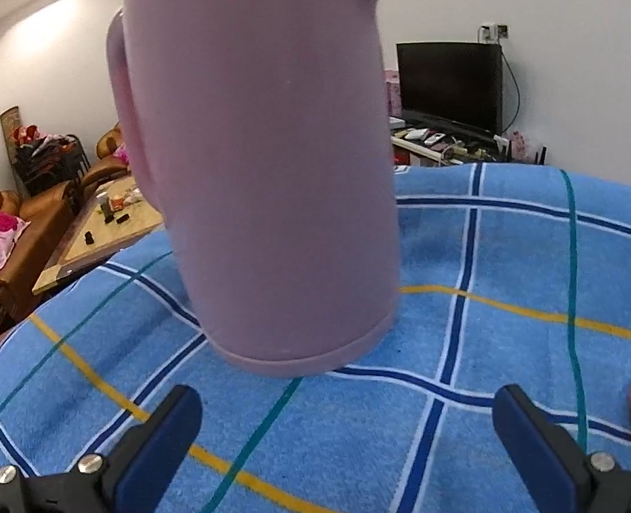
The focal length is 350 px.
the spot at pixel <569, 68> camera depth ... 39.9 inches.
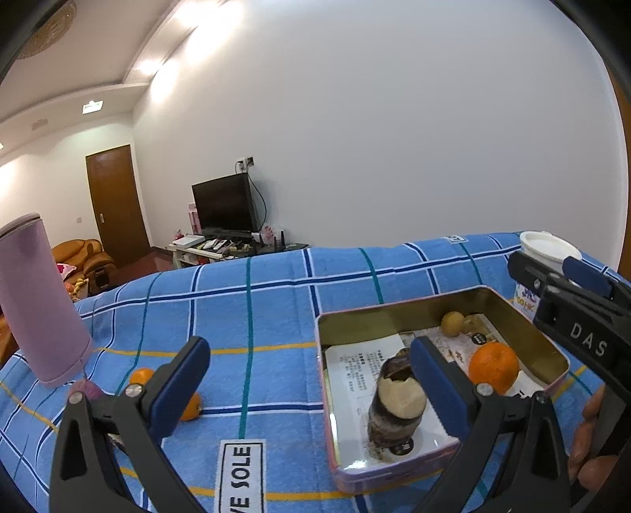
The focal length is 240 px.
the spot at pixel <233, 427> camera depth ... 6.3 inches.
